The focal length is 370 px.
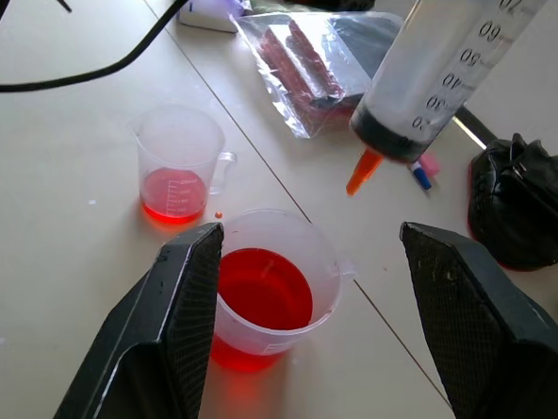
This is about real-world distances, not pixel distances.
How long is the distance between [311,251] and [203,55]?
0.379 m

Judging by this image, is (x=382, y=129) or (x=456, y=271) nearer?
(x=456, y=271)

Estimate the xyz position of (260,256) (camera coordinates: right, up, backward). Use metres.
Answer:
(-0.015, -0.038, -0.305)

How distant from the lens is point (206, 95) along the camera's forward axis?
1.609 ft

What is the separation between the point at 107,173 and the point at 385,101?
11.85 inches

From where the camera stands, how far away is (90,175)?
1.207ft

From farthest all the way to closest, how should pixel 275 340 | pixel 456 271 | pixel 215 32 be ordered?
pixel 215 32, pixel 275 340, pixel 456 271

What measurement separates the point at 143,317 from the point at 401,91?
0.144 m

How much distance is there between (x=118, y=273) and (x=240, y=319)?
0.504 feet

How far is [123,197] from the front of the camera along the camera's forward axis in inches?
14.34

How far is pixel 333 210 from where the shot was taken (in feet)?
1.433

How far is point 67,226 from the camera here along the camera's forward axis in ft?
1.082

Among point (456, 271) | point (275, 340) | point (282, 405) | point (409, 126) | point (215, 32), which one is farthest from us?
point (215, 32)

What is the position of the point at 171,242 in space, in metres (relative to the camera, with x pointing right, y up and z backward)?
(-0.023, -0.007, -0.079)

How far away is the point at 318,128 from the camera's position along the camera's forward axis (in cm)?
49.3

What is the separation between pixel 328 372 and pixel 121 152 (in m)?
0.299

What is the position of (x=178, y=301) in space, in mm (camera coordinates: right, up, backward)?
(-17, -16, -65)

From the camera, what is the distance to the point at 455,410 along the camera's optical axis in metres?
0.072

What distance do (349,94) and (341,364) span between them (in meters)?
0.334

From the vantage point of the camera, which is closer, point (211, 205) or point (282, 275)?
point (282, 275)

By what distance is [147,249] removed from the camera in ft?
1.117

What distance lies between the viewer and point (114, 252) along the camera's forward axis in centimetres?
33.0

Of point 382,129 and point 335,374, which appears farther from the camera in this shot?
point 335,374
